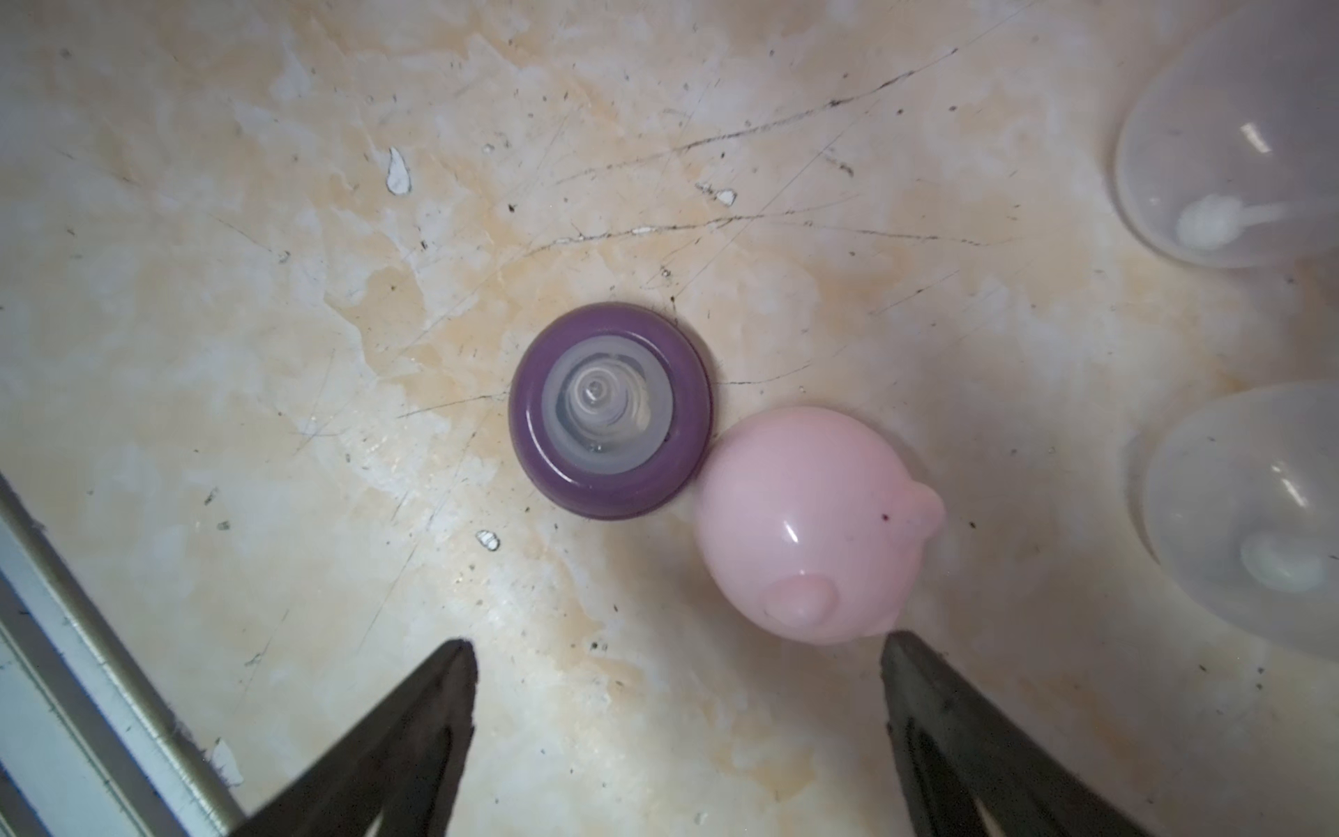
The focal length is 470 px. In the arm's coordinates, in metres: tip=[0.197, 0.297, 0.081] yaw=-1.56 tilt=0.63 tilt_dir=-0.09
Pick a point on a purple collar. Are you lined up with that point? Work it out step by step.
Purple collar: pixel (609, 411)
Going straight down, the gripper lands at: (663, 605)
Offset right in the image ≈ -0.017 m
Offset up in the image ≈ 0.056 m
Image right, in the arm's axes = (cos(yaw), sin(yaw)) = (cos(-1.56), sin(-1.56)) = (0.011, -1.000)
Image up, in the arm's axes = (-sin(yaw), cos(yaw)) = (1.000, 0.011)
Move = offset right × image right + offset up × image up = -0.017 × (0.011, -1.000) + 0.056 × (1.000, 0.011) = (0.056, 0.018) m
New position = tip + move = (0.197, 0.297) + (0.056, 0.018) = (0.253, 0.315) m
Distance to move = √(0.056² + 0.018²) = 0.059 m
Lined up (within 0.02 m)? 0.059 ≥ 0.02, so no
